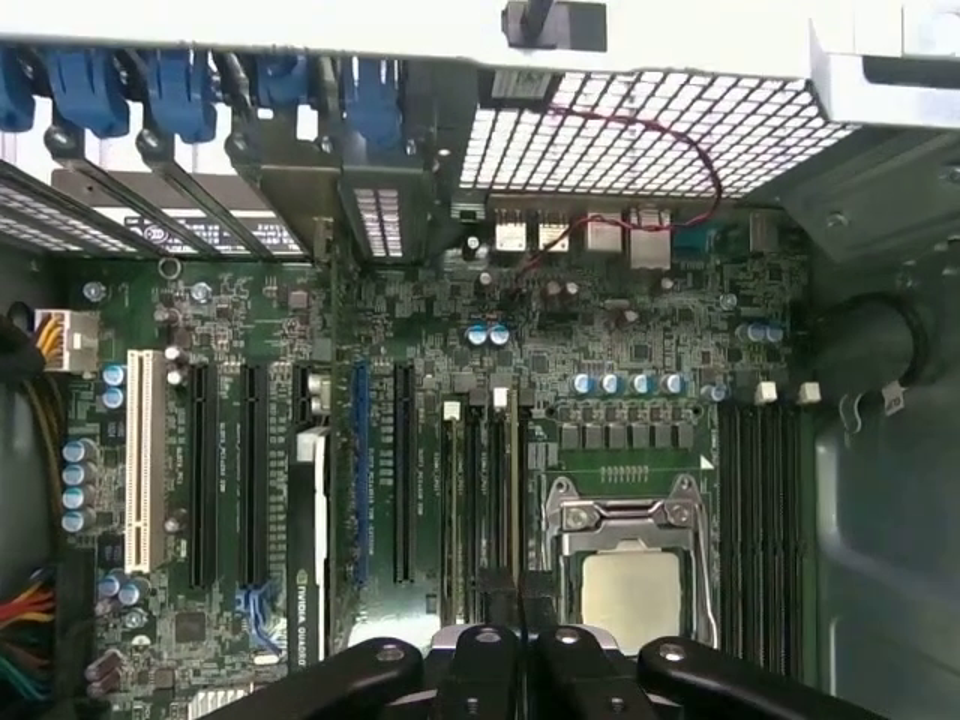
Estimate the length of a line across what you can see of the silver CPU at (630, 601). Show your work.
Actual span ≈ 4.4 cm
Opposite edges: (581, 601), (681, 601)
Apparent span = 681 − 581 = 100 px
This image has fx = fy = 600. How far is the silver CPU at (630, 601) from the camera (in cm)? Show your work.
Distance = focal length × actual span ÷ apparent span = 600 × 4.4 ÷ 100 = 26.4 cm
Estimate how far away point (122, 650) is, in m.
0.236
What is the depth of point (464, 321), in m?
0.255
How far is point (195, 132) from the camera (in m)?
0.133
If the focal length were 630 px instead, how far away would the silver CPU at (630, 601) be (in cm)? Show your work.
Distance = focal length × actual span ÷ apparent span = 630 × 4.4 ÷ 100 = 27.7 cm
